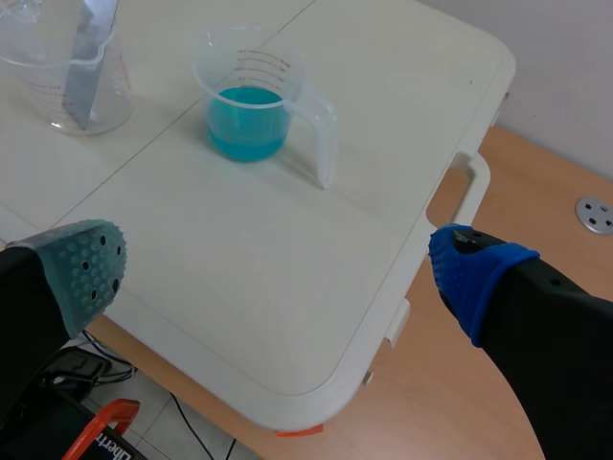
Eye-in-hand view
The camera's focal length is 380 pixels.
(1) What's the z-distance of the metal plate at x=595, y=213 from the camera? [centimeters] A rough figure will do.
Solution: Estimated at 67 cm.
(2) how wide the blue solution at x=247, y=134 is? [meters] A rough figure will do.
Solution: About 0.07 m, judging by the image.
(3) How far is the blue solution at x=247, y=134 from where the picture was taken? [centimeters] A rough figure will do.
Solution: Depth: 32 cm.
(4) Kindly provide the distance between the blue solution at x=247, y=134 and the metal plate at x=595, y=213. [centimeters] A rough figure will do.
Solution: Approximately 67 cm.
